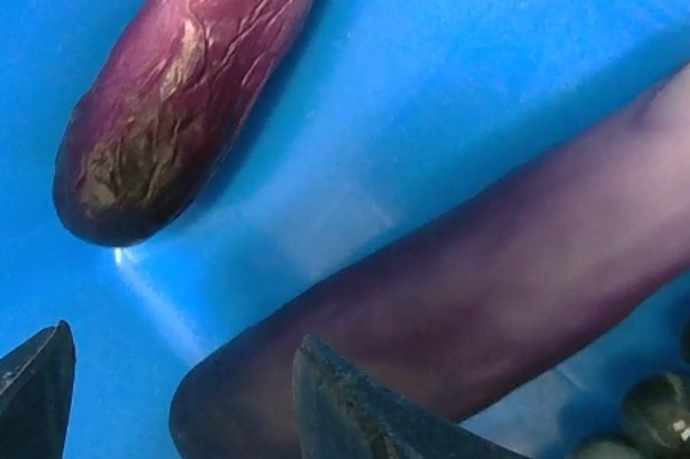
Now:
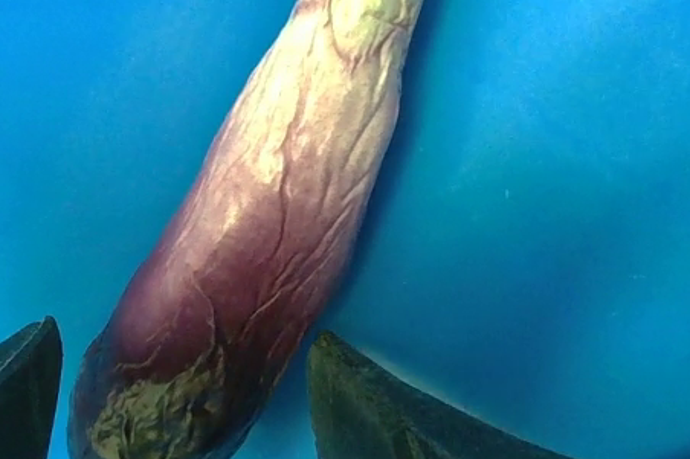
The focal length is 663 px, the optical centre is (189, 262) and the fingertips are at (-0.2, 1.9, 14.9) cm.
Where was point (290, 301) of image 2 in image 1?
[264, 32]
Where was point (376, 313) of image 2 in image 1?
[327, 69]
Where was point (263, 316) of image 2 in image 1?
[242, 43]
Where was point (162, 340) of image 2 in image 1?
[156, 67]
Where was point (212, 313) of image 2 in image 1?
[202, 37]
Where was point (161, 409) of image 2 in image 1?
[153, 128]
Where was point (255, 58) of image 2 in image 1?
out of view
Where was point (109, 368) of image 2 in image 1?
[109, 96]
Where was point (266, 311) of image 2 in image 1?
[245, 39]
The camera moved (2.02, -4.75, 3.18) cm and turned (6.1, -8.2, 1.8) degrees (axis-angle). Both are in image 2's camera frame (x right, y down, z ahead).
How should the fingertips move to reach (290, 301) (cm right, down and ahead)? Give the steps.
Match in image 1: (264, 32)
Lens distortion: small
With the camera's turn undone = (264, 32) rotated by (-6.1, 8.2, -1.8) degrees = (352, 100)
Disparity in y = 100 - 301 = -201 px
Pixels from centre = 100 - 262 = -162 px
Depth = (focal length * move down - pixels from centre * move ahead) / disparity = (663 * (-4.75) - (-162) * 3.18) / (-201) = (-3149.25 - (-515.16)) / (-201) = -2634.09 / (-201) = 13.1 cm
Right of the camera = (x - centre x) * depth / focal length = (290 - 189) * 13.1 / 663 = 2.0 cm
Down from the camera = (y - centre y) * depth / focal length = (301 - 262) * 13.1 / 663 = 0.8 cm
Offset = (right, down, depth) - fingertips = (2.0, 0.8, 13.1) - (-0.2, 1.9, 14.9) = (2.2, -1.1, -1.8) cm
If I closed now, would that point be between the fingertips? no
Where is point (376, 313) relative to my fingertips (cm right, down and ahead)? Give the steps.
Match in image 1: (327, 69)
Lens distortion: small
With the camera's turn undone = (327, 69) rotated by (-6.1, 8.2, -1.8) degrees = (420, 132)
Disparity in y = 132 - 313 = -181 px
Pixels from centre = 132 - 262 = -130 px
Depth = (focal length * move down - pixels from centre * move ahead) / disparity = (663 * (-4.75) - (-130) * 3.18) / (-181) = (-3149.25 - (-413.4)) / (-181) = -2735.85 / (-181) = 15.1 cm
Right of the camera = (x - centre x) * depth / focal length = (376 - 189) * 15.1 / 663 = 4.3 cm
Down from the camera = (y - centre y) * depth / focal length = (313 - 262) * 15.1 / 663 = 1.2 cm
Offset = (right, down, depth) - fingertips = (4.3, 1.2, 15.1) - (-0.2, 1.9, 14.9) = (4.5, -0.7, 0.2) cm
If I closed now, would that point be between the fingertips? maybe
